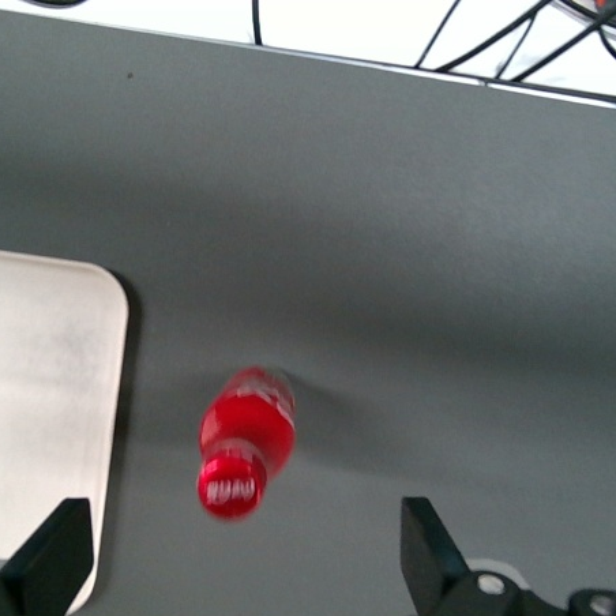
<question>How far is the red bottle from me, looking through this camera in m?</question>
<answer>0.24 m</answer>
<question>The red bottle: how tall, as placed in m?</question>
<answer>0.18 m</answer>
